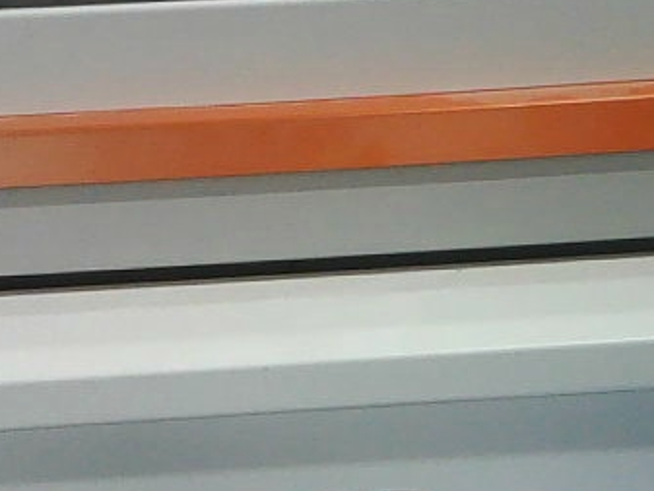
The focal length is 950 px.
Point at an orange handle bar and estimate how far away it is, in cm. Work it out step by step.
Position in the image: (391, 130)
Edge pixels: (388, 95), (392, 165)
Span in the image = √((392 - 388)² + (165 - 95)²) = 70 px
Real span ≈ 2.6 cm
Depth = focal length × real span / span in the image = 950 × 2.6 / 70 = 35.3 cm
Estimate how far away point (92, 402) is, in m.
0.341
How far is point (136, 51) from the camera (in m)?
0.346
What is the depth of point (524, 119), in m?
0.342
